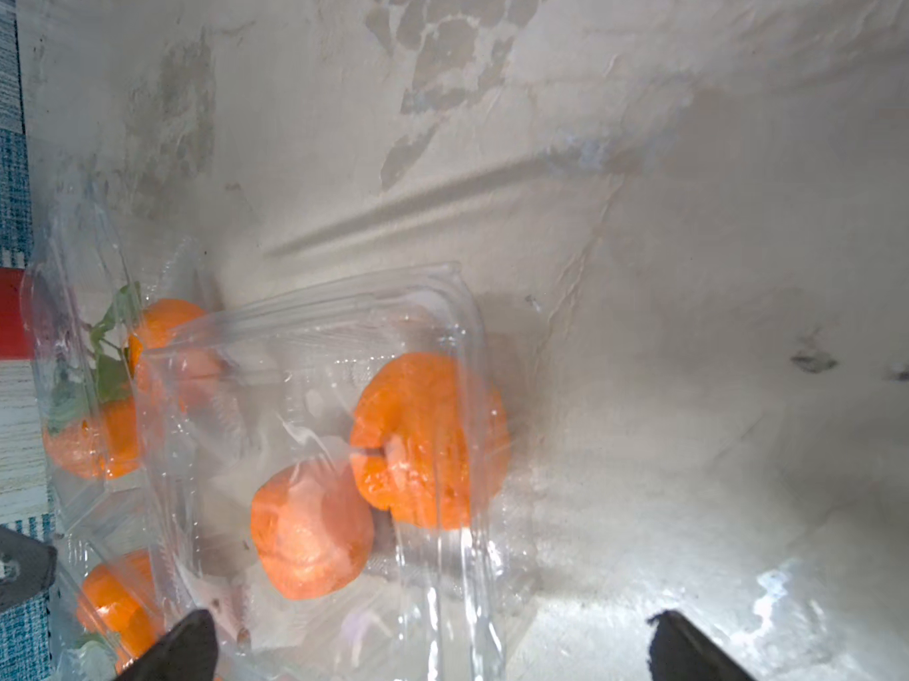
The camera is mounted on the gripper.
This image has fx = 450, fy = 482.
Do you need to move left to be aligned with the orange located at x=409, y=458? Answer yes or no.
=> Yes
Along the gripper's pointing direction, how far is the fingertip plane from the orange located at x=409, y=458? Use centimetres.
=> About 6.6cm
